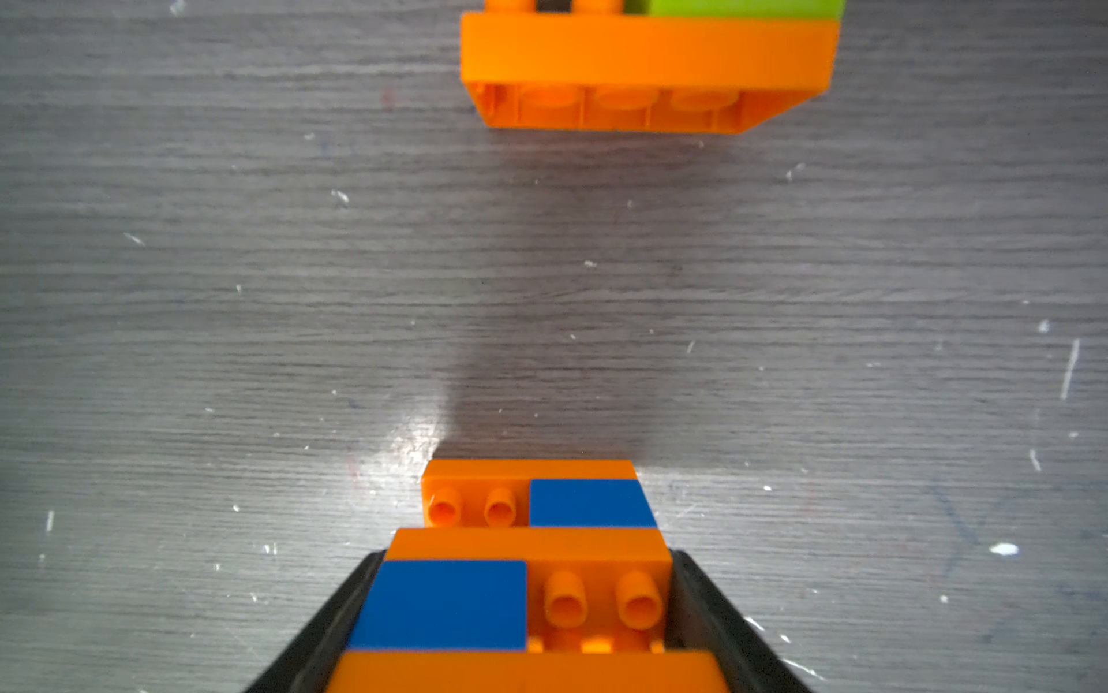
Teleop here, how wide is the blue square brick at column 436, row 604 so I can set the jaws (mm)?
17
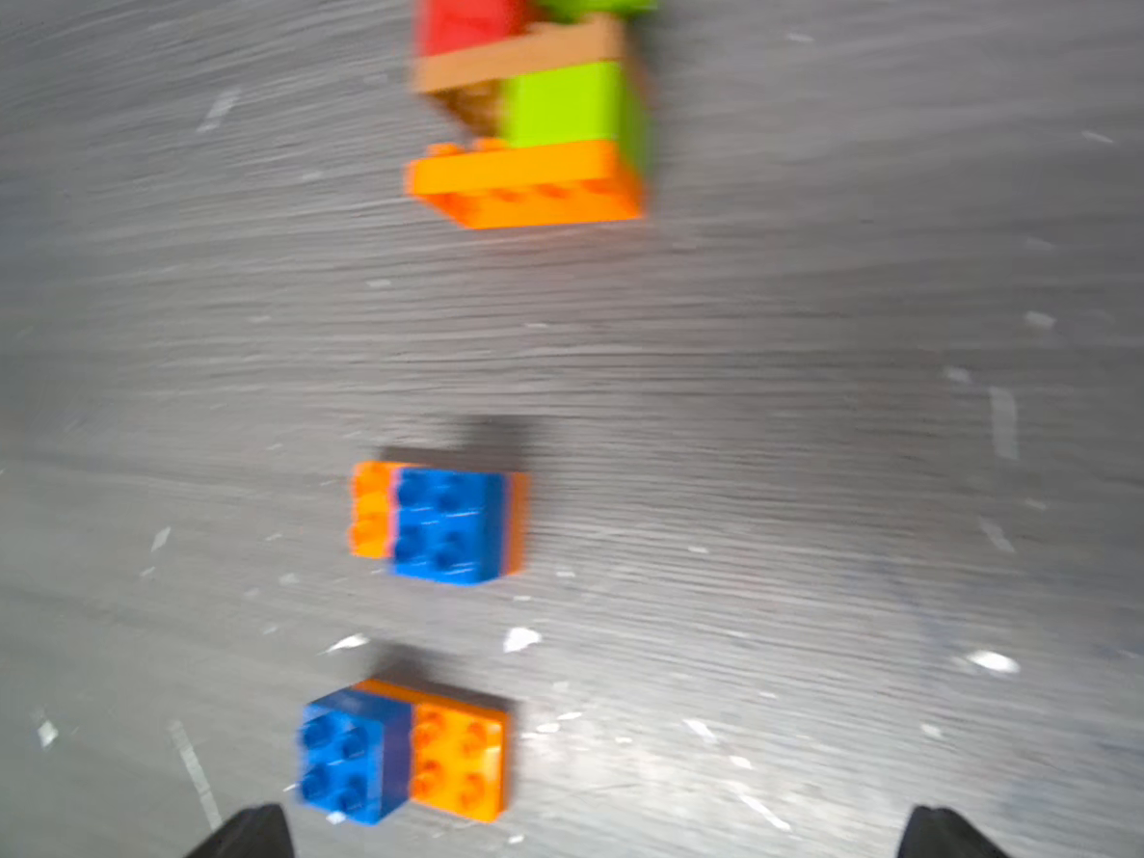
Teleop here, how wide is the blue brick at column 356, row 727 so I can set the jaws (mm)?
37
